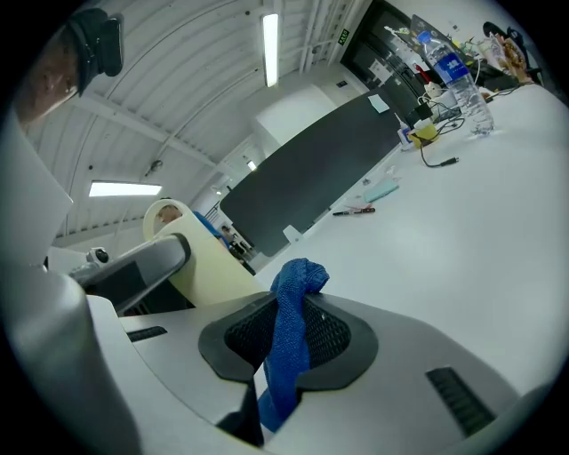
What's the depth of the point at column 302, row 101 in this frame? Tell me briefly. About 78.0 inches.
Range to the point at column 291, row 291? Tell me briefly. Looks like 3.5 inches.
Please report the distance between the lens and the point at column 388, row 130. Answer in a sentence. The depth is 15.1 inches.
What's the depth of the point at column 367, row 273 in this frame? Answer in a sentence. It's 5.7 inches away.
Could you estimate how far the point at column 259, row 266 is from the camera? Tell me briefly. About 135.9 inches from the camera.
Next, the distance between the point at column 388, row 130 and the point at column 259, row 266. Answer in a sentence. I'd say 142.7 inches.
Who is nearer to the camera, the point at column 288, row 281 or the point at column 346, row 186? Answer in a sentence. It's the point at column 288, row 281.
how far away is the point at column 288, row 281 from the point at column 302, row 101
Tell me briefly. Roughly 118.9 inches.
